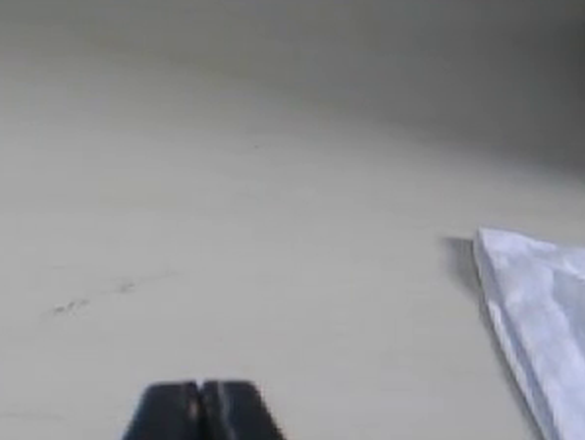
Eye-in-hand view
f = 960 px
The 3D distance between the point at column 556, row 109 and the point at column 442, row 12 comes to 0.127m.
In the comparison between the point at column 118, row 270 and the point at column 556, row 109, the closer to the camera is the point at column 118, row 270.
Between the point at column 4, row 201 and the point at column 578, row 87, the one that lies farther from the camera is the point at column 578, row 87.
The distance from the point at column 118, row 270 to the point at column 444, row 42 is 0.303m.
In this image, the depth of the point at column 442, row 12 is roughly 0.651m.
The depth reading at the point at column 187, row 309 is 0.383m.
